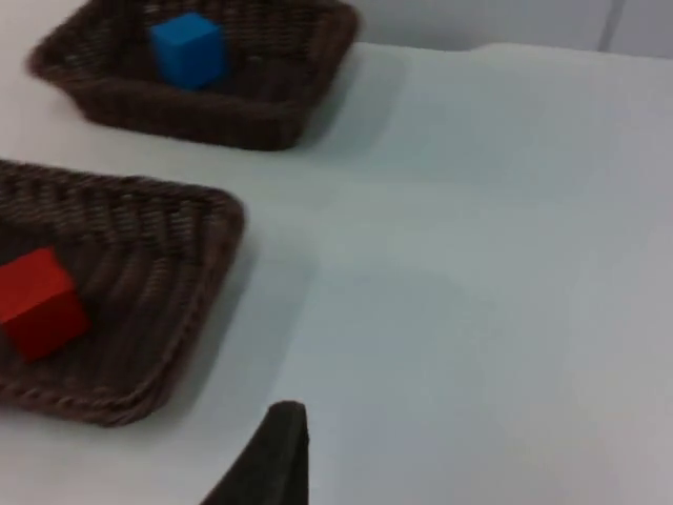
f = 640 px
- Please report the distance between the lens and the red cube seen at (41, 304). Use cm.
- I'd estimate 43 centimetres.
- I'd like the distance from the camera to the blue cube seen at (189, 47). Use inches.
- Looks like 24 inches.
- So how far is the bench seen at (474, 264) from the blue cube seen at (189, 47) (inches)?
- They're about 14 inches apart.
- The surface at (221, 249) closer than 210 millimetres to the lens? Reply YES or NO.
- NO
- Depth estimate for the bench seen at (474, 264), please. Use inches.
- The camera is 20 inches from the bench seen at (474, 264).
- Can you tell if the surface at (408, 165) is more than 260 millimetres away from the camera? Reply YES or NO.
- YES
